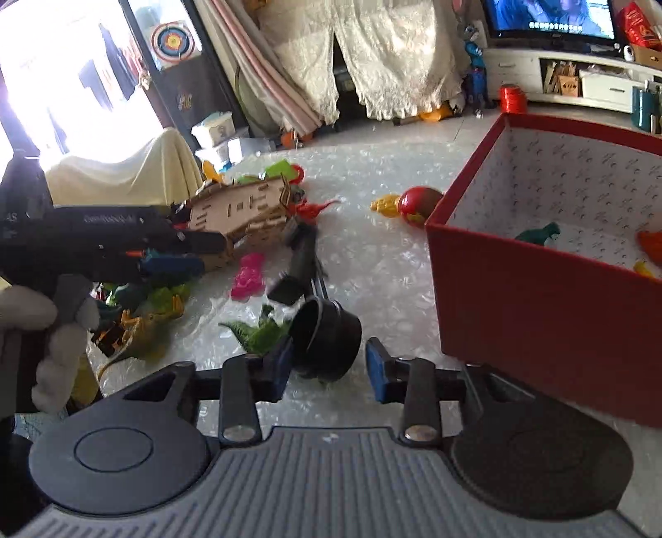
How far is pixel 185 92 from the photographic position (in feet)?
6.172

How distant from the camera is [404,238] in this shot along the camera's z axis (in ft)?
0.989

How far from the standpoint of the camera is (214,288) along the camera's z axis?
1.158 ft

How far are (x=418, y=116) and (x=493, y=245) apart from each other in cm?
197.0

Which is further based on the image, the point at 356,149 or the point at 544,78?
the point at 544,78

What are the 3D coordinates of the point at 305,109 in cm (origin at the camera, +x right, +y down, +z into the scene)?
(-17.9, -113.7, 196.3)

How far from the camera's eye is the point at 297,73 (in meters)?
1.840

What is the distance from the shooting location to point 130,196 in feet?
3.211

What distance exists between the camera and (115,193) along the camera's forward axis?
3.273 ft

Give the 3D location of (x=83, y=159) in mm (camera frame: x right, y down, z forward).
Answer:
(-1162, -526, 1035)

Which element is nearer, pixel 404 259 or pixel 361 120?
pixel 404 259

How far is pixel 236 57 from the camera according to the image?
1.799m

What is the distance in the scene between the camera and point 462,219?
0.520 feet

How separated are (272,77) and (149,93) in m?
0.910

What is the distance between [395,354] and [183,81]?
2497 millimetres

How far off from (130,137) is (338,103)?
157.4cm

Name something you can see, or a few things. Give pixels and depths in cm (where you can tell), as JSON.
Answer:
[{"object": "red box", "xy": [538, 298], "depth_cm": 10.8}, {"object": "black phone holder", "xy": [326, 335], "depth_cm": 13.6}, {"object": "green dinosaur", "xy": [538, 233]}]

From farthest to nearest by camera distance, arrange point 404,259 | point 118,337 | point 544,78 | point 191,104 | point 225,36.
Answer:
point 191,104
point 225,36
point 544,78
point 118,337
point 404,259
